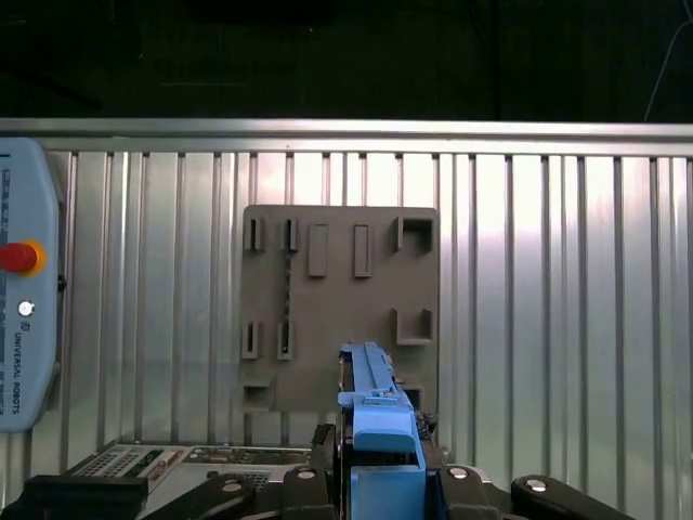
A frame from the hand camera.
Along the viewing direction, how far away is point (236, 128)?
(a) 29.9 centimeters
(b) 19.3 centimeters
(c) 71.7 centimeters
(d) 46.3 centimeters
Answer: d
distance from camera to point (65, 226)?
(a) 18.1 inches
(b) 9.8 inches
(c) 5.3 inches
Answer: a
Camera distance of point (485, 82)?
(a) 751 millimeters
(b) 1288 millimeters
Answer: b
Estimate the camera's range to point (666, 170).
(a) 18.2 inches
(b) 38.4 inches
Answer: a
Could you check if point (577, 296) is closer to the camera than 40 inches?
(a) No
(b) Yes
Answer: b
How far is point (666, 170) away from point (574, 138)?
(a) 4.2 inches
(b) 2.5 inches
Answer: a
